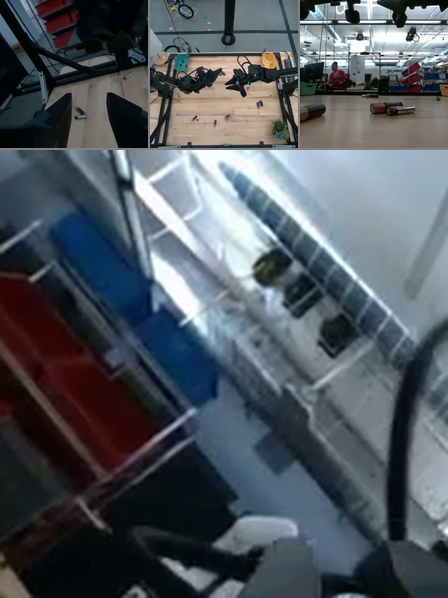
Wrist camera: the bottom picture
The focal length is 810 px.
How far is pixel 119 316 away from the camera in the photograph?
12.467 feet

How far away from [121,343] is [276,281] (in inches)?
38.59

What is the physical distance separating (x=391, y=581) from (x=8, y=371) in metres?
3.574

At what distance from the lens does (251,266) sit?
4447 mm

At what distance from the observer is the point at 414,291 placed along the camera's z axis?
388.9 centimetres

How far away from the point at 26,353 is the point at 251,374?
4.621ft

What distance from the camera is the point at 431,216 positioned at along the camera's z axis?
3473 mm

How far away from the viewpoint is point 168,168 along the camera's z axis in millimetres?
4657

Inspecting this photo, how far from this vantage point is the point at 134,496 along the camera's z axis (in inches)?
147.44

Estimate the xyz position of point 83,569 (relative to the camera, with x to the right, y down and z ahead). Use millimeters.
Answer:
(-614, 864, 3569)

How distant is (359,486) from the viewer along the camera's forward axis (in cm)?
427.5

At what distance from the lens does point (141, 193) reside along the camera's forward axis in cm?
465.0

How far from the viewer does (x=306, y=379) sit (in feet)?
14.247

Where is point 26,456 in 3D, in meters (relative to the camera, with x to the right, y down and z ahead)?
(-0.754, 0.322, 3.155)

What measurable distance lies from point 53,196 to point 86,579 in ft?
7.272

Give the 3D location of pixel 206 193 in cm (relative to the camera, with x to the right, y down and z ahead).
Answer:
(-8.7, -99.1, 460.0)

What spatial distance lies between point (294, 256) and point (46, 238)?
4.049 ft

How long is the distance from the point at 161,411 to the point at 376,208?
1.365 meters
